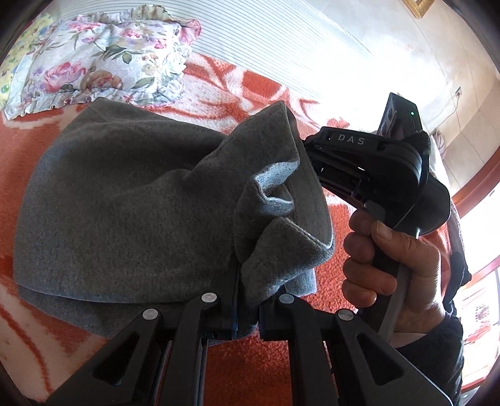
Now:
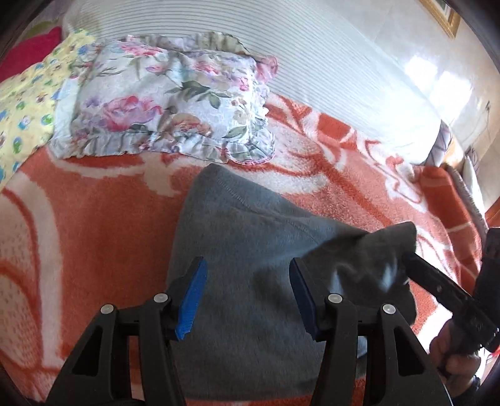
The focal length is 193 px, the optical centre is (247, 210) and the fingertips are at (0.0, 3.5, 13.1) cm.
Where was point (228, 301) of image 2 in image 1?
[57, 193]
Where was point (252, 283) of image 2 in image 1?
[83, 183]
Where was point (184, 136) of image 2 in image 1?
[100, 90]
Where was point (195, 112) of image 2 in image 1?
[109, 68]
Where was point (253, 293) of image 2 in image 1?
[81, 191]
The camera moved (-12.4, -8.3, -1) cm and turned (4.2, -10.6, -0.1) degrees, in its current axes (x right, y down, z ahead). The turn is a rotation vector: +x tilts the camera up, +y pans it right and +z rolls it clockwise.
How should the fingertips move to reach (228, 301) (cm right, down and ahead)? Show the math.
Match in image 1: (57, 193)
Lens distortion: too large to triangulate
Depth by eye ≈ 15.3 cm
Right of the camera ≈ -1.7 cm
Down from the camera ≈ 7.8 cm
From the fingertips = (right, down, depth) − fingertips = (-1.7, 7.8, 15.3) − (0.0, 3.5, 13.1) = (-1.7, 4.3, 2.2) cm
If I closed now, would that point be between the fingertips? no
